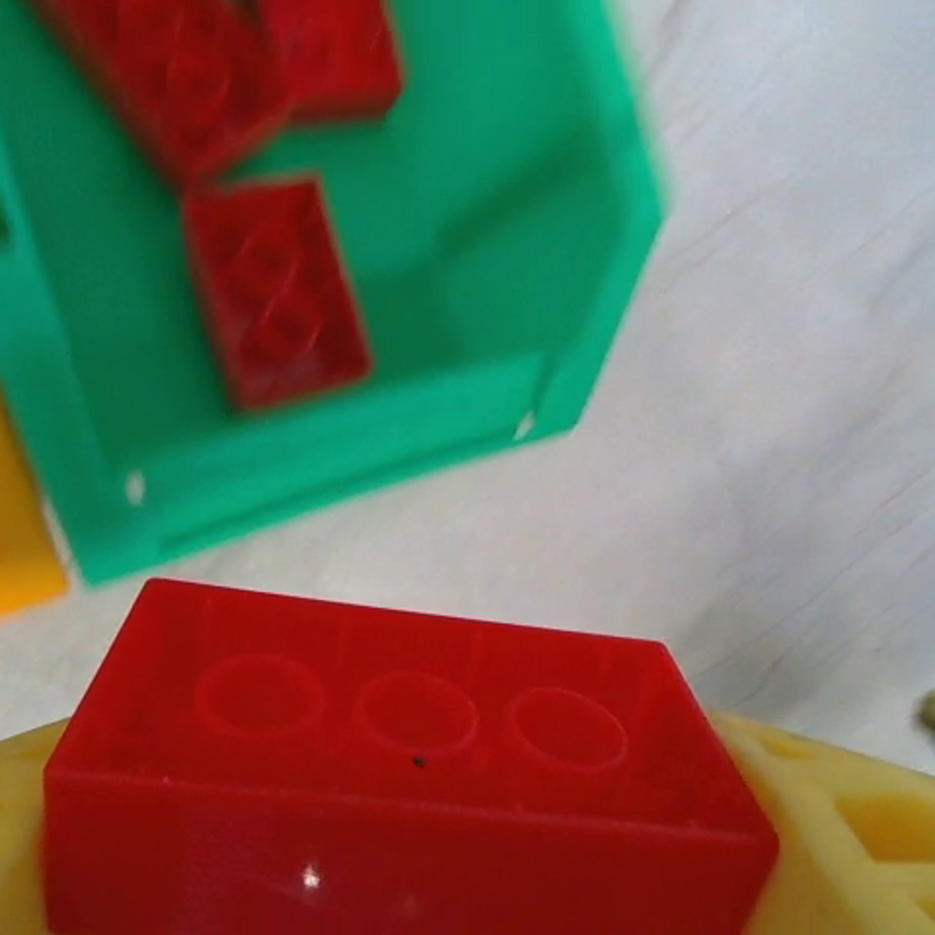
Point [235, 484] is 1.7 inches above the work surface.
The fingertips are 4.2 inches off the work surface.
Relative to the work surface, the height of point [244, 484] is 1.7 inches.
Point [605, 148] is 3.0 inches above the work surface.
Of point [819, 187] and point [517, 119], point [517, 119] is higher.
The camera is 7.7 inches above the work surface.
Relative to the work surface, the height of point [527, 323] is 1.4 inches.
